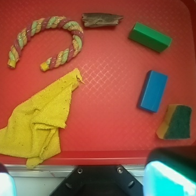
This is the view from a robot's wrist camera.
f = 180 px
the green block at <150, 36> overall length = 6.3 cm
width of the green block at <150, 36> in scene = 2.9 cm
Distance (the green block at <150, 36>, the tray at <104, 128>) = 15.9 cm
